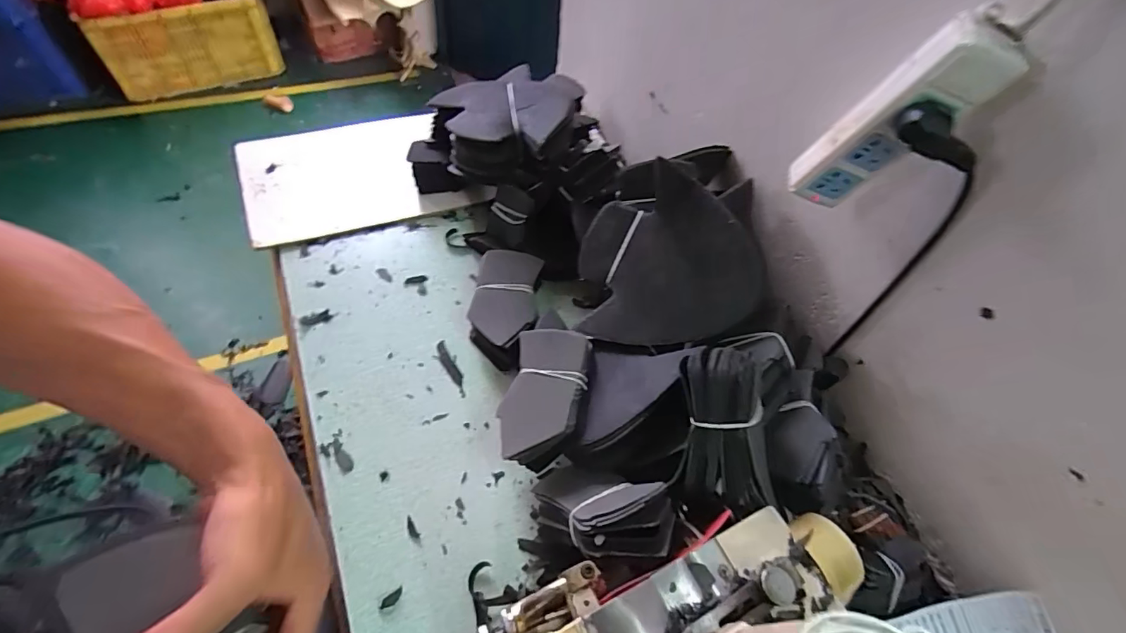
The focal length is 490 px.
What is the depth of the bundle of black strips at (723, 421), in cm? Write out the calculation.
Endpoints: (718, 346), (737, 515)
Actual size ~ 14.3 cm
Size in pixels = sqrt((737 - 718)**2 + (515 - 346)**2) = 170 px
Depth = focal length * actual size / size in pixels = 490 * 14.3 / 170 = 41.2 cm
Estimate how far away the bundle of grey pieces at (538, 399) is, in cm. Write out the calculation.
Endpoints: (564, 329), (525, 466)
Actual size ~ 14.6 cm
Size in pixels = sqrt((564 - 525)**2 + (466 - 329)**2) = 142 px
Depth = focal length * actual size / size in pixels = 490 * 14.6 / 142 = 50.4 cm
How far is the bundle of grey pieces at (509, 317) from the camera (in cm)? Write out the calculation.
Endpoints: (525, 252), (496, 367)
Actual size ~ 14.8 cm
Size in pixels = sqrt((525 - 496)**2 + (367 - 252)**2) = 119 px
Depth = focal length * actual size / size in pixels = 490 * 14.8 / 119 = 60.9 cm
